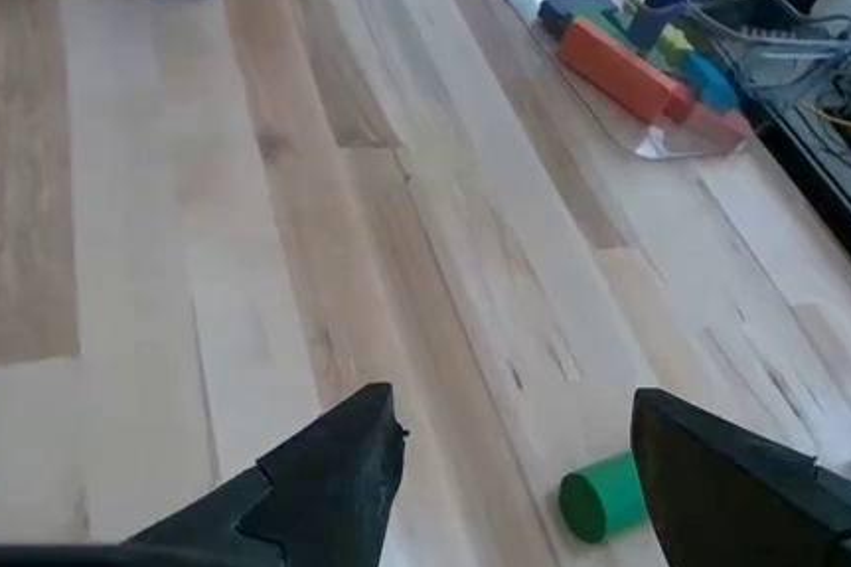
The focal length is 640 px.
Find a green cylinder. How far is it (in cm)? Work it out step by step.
Location: (601, 492)
Edges: (590, 467), (614, 533)
Apparent size = sqrt((614 - 590)^2 + (533 - 467)^2) = 70 px
Physical size: about 2.7 cm
Distance = focal length * physical size / apparent size = 640 * 2.7 / 70 = 24.7 cm
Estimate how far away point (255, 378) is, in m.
0.264
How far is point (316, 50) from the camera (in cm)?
40.4
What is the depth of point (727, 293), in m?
0.396
